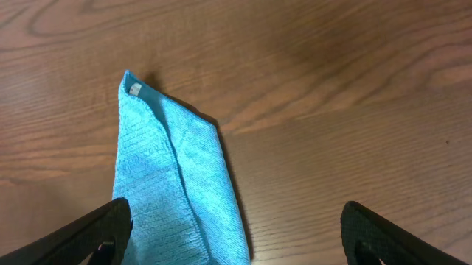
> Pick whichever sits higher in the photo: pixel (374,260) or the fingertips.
the fingertips
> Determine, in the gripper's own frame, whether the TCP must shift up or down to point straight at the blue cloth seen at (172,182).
down
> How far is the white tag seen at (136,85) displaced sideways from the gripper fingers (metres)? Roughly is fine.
left 0.12 metres
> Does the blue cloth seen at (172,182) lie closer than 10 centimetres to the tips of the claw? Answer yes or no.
no
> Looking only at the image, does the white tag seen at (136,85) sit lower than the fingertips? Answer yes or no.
no
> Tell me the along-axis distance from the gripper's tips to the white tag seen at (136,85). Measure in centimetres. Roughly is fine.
approx. 22 centimetres
